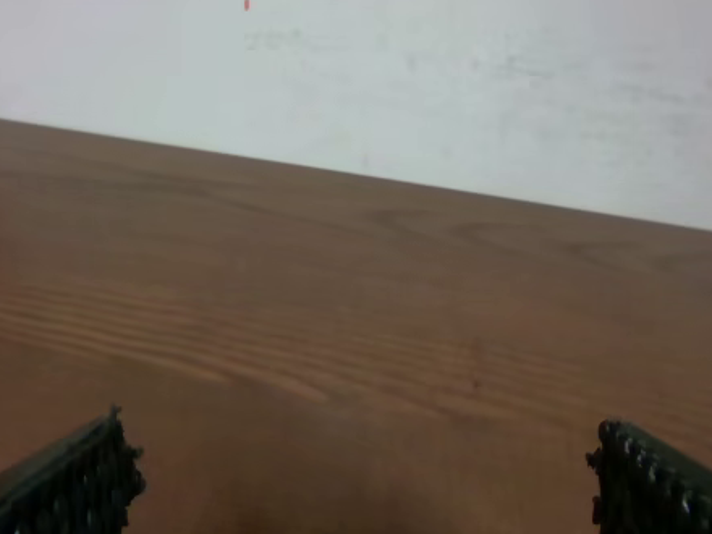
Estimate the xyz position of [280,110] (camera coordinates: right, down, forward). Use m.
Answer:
(-0.086, -0.180, 0.609)

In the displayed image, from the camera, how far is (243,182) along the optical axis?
1.887ft

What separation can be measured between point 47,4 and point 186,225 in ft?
1.10

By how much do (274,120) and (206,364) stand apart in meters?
0.36

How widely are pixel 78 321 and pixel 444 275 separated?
28.1 cm

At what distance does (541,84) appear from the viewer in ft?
1.81

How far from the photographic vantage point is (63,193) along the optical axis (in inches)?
20.10

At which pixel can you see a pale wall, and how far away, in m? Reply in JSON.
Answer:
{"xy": [504, 86], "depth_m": 0.557}

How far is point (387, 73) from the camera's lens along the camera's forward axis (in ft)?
1.87

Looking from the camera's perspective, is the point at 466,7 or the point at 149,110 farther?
the point at 149,110

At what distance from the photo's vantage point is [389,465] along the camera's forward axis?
11.31 inches

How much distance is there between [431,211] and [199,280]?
25.9cm

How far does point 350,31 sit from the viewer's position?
1.815ft

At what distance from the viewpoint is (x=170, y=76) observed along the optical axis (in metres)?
0.61

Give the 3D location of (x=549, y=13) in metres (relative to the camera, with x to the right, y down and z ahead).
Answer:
(0.194, -0.254, 0.515)

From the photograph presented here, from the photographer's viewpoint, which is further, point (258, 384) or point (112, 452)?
point (258, 384)

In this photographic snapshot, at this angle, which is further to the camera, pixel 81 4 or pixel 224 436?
pixel 81 4

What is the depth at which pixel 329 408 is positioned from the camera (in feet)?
1.04
